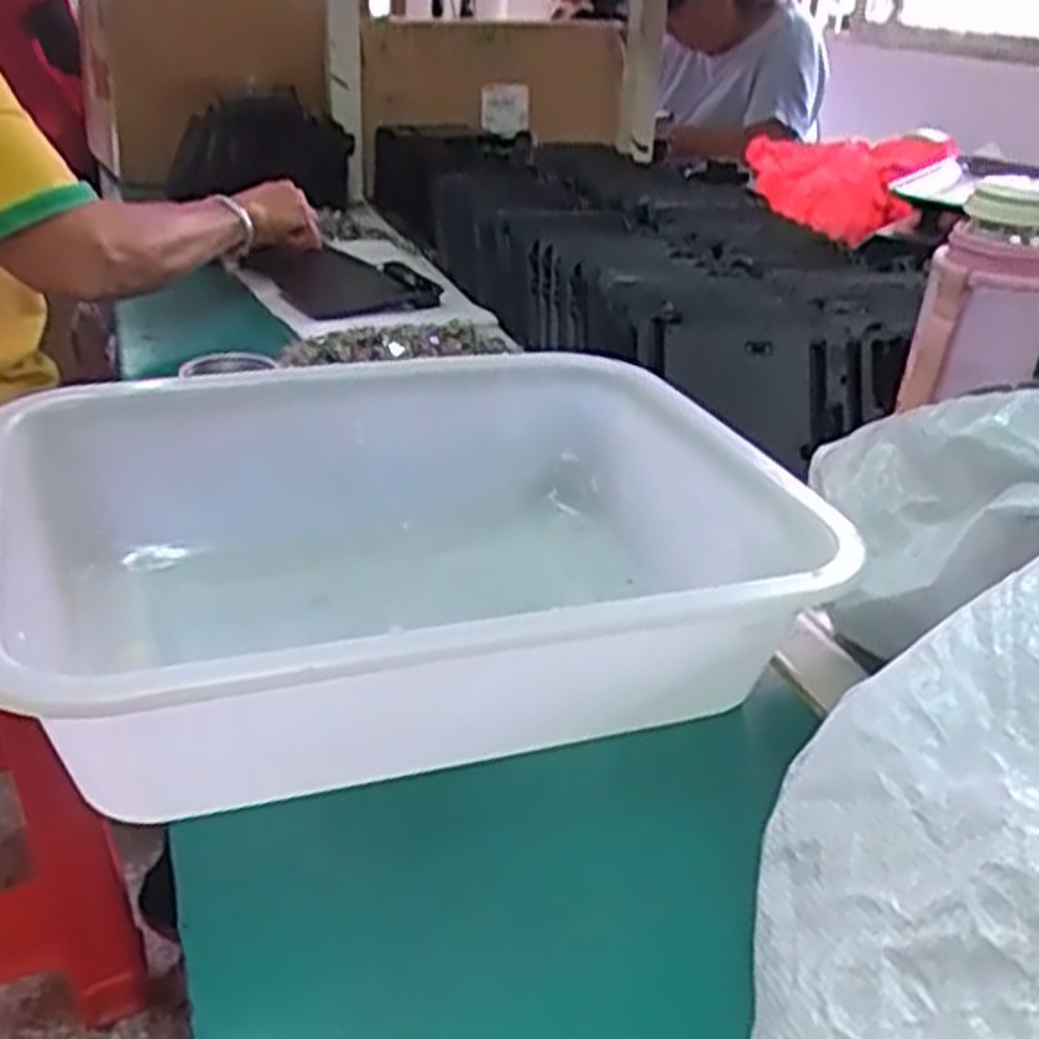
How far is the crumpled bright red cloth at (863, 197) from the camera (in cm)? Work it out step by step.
Edge pixels: (744, 157), (958, 152)
Real size ≈ 26.9 cm
Apparent size = √((958 − 744)² + (157 − 152)²) = 214 px
Focal length ≈ 1100 px
Depth = focal length × real size ÷ apparent size = 1100 × 26.9 ÷ 214 = 138.3 cm
